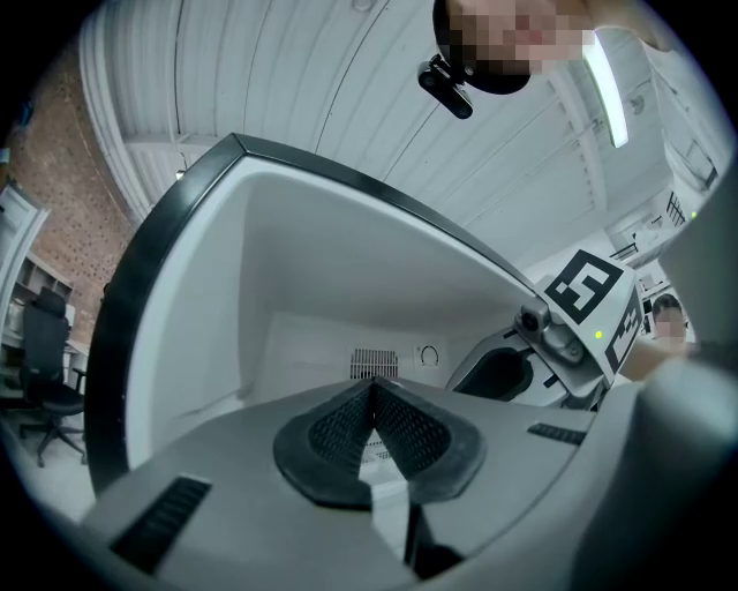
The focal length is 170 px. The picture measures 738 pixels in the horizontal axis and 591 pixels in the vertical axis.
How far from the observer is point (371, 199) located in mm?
90

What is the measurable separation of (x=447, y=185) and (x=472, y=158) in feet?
1.244

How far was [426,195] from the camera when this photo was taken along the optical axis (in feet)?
5.826

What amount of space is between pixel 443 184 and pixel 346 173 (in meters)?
2.055

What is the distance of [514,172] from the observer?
1.331 m

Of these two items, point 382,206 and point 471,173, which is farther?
point 471,173

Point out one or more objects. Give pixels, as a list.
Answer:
- vent grille [371, 363]
- round dial [429, 356]

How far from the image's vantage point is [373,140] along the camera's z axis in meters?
1.248

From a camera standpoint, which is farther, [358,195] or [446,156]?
[446,156]

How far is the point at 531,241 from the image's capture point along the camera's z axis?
2230 millimetres

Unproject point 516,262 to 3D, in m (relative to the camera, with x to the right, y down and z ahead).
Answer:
(2.768, -0.601, 2.763)

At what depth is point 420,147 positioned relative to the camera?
4.220 ft

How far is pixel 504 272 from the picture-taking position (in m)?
0.147

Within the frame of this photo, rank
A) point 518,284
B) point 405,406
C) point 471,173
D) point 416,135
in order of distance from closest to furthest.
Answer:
point 405,406 < point 518,284 < point 416,135 < point 471,173

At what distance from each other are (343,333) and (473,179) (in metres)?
2.131

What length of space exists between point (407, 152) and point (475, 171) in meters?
0.748

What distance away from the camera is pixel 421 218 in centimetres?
10.3

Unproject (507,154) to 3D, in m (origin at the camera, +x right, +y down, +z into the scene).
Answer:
(1.343, -1.380, 1.173)
